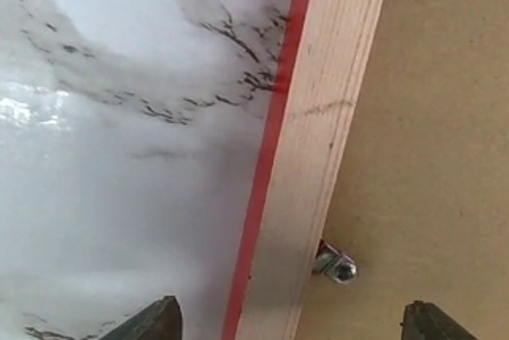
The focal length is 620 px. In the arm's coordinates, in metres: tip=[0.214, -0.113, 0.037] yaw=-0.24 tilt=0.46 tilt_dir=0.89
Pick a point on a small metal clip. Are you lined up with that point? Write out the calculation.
Small metal clip: pixel (337, 264)
Going straight down, the gripper lands at: (283, 280)
Error right in the image ≈ 0.015 m
Error up in the image ≈ 0.001 m
Image right, in the arm's axes = (cos(yaw), sin(yaw)) = (cos(-0.24), sin(-0.24)) = (0.971, -0.238)
Image up, in the arm's axes = (-sin(yaw), cos(yaw)) = (0.238, 0.971)
Move = error right · image right + error up · image up = 0.015 · (0.971, -0.238) + 0.001 · (0.238, 0.971) = (0.015, -0.003) m
Target = tip + move = (0.214, -0.113) + (0.015, -0.003) = (0.229, -0.116) m
Length of the move = √(0.015² + (-0.003)²) = 0.015 m
Lined up (within 0.02 m)? 0.015 < 0.02, so yes
